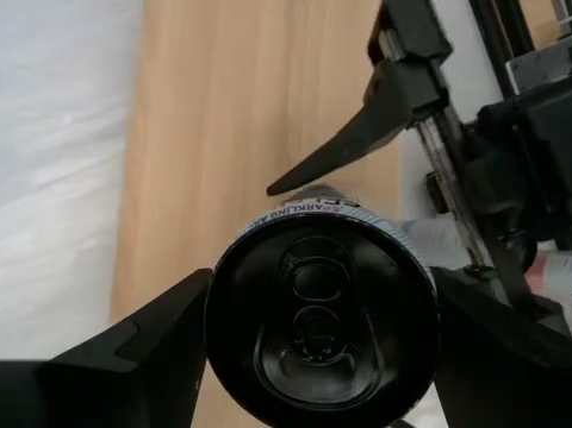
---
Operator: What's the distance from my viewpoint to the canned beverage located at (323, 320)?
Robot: About 0.091 m
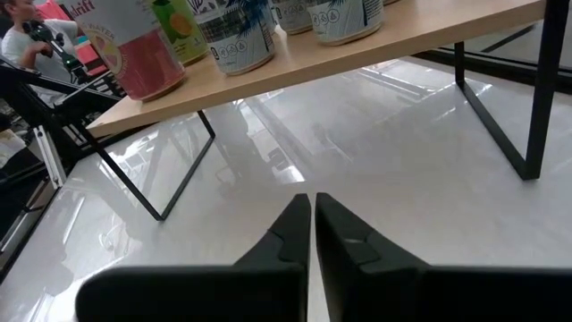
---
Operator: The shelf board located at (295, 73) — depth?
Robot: About 0.220 m
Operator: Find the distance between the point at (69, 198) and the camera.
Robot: About 0.547 m
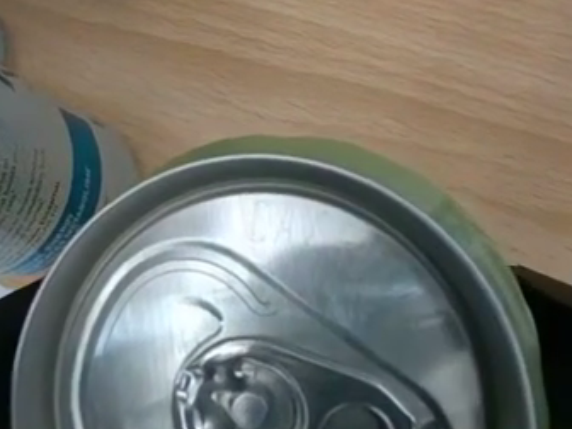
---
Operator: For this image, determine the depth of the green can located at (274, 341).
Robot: About 0.069 m
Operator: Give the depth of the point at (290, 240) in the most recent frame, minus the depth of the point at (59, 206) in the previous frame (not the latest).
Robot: -0.463 m
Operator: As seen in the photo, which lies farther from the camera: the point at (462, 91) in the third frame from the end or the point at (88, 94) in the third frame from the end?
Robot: The point at (462, 91) in the third frame from the end
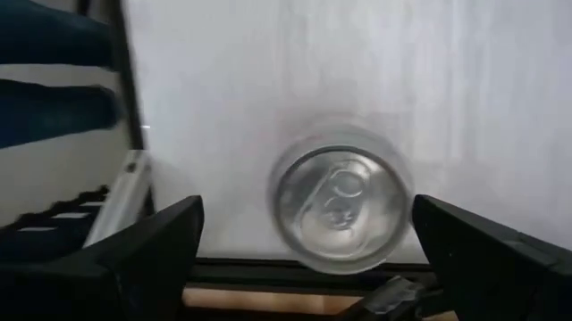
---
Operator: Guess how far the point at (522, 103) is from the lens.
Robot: About 0.200 m
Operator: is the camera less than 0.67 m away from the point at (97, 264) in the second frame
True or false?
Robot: True
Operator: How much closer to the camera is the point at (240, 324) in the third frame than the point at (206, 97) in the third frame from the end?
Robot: 0.179 m
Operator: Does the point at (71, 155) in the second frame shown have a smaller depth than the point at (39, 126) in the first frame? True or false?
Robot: False
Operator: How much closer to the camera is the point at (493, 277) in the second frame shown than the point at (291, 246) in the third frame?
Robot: 0.035 m
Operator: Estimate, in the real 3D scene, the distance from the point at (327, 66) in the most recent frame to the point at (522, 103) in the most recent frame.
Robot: About 0.138 m
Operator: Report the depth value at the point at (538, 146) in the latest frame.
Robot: About 0.203 m
